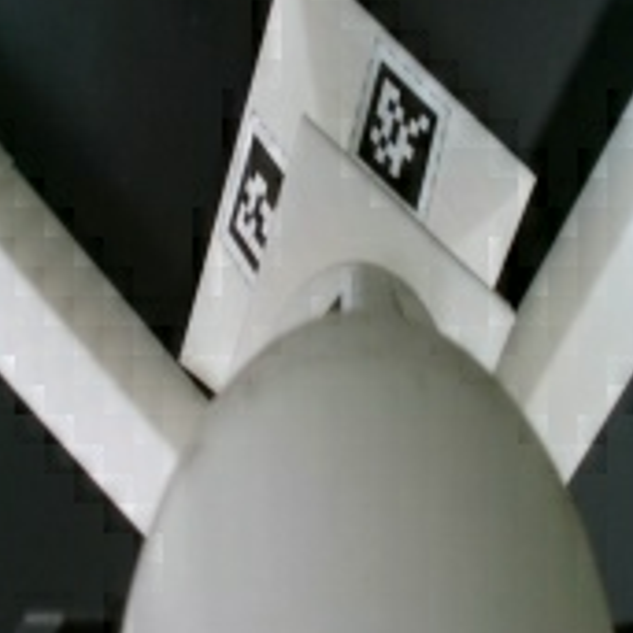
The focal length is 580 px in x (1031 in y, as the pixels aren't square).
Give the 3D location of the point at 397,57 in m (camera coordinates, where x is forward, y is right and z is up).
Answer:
(0.180, 0.025, 0.044)

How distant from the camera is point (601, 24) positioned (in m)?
0.184

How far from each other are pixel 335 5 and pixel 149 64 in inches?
2.37

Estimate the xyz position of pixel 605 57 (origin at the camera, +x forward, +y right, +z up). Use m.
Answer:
(0.185, 0.090, 0.046)

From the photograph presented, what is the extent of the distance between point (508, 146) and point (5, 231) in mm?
158

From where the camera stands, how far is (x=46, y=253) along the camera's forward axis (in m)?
0.186

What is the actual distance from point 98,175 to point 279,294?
0.283 feet

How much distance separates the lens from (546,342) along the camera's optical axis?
176 millimetres

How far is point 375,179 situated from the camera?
0.140m

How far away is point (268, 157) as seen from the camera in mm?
186

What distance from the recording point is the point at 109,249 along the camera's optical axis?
20.1 centimetres

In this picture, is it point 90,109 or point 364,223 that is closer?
point 364,223

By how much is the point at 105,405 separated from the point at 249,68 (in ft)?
0.247

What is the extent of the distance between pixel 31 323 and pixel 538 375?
0.153 metres

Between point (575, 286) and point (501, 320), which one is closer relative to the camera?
point (501, 320)

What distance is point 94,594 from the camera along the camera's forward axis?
22.5cm

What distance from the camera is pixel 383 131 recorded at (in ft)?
0.594

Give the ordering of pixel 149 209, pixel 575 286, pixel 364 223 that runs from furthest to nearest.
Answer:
pixel 149 209 → pixel 575 286 → pixel 364 223

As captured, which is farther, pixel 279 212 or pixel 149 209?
pixel 149 209

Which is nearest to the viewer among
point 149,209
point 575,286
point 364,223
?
point 364,223

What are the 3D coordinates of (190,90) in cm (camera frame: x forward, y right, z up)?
(19.0, -4.1, 4.1)

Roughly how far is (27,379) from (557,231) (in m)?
0.171

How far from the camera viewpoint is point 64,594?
0.225m
